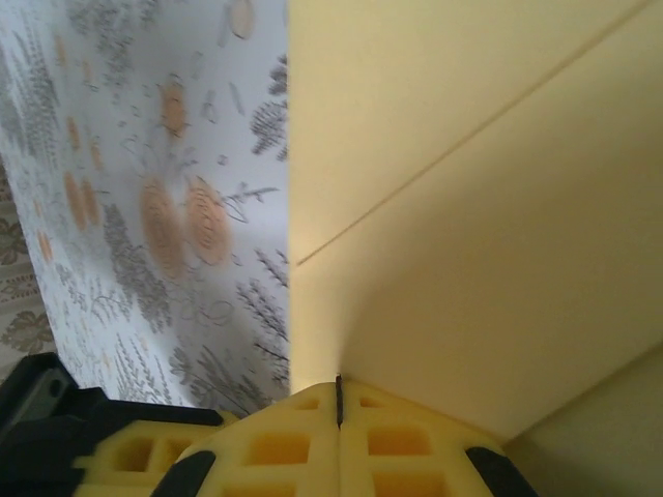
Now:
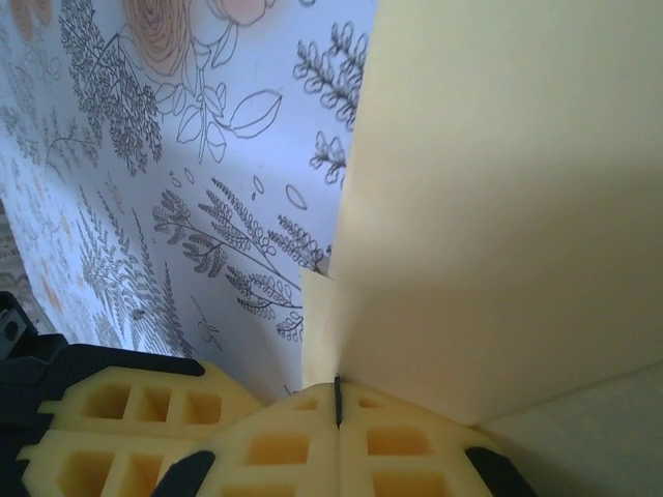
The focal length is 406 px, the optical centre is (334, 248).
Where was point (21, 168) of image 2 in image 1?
[71, 310]
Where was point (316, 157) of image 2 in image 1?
[255, 344]
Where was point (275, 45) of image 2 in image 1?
[226, 279]
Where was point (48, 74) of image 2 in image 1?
[94, 253]
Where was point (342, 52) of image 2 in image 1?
[257, 292]
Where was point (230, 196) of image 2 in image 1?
[215, 358]
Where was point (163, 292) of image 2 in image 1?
hidden
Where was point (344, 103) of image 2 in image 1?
[262, 318]
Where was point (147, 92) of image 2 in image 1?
[160, 283]
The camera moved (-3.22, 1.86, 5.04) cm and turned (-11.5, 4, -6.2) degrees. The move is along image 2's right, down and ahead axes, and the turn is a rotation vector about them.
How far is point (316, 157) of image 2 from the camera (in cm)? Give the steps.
In image 1: (255, 344)
Lens distortion: small
With the camera's turn undone = (255, 344) rotated by (11.5, -4, 6.2) degrees = (222, 251)
Parallax in x = 222 − 316 = -94 px
Pixels from centre = 222 − 334 = -112 px
Depth = (focal length × move right − pixels from centre × move ahead) / parallax = (406 × (-3.22) − (-112) × 5.04) / (-94) = (-1307.32 − (-564.48)) / (-94) = -742.84 / (-94) = 7.9 cm
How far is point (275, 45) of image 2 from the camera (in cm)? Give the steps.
In image 1: (226, 279)
Lens distortion: small
With the camera's turn undone = (226, 279) rotated by (11.5, -4, 6.2) degrees = (196, 183)
Parallax in y = 183 − 45 = 138 px
Pixels from centre = 183 − 248 = -65 px
Depth = (focal length × move down − pixels from centre × move ahead) / parallax = (406 × 1.86 − (-65) × 5.04) / 138 = (755.16 − (-327.6)) / 138 = 1082.76 / 138 = 7.8 cm
